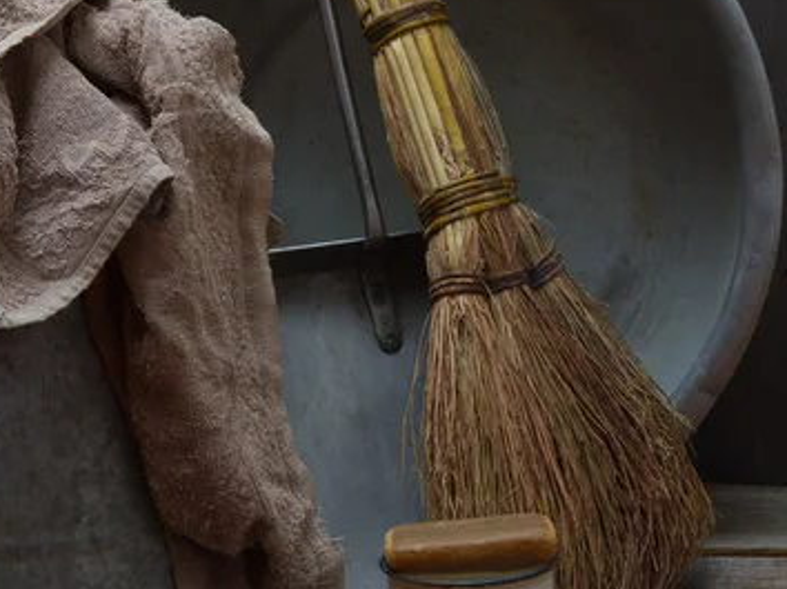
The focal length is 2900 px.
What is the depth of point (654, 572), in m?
1.478
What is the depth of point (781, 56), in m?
1.772
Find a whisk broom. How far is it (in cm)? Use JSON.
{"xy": [487, 245], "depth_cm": 150.4}
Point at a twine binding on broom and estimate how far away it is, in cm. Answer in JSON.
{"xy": [496, 281], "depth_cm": 150.2}
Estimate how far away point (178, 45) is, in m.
1.365
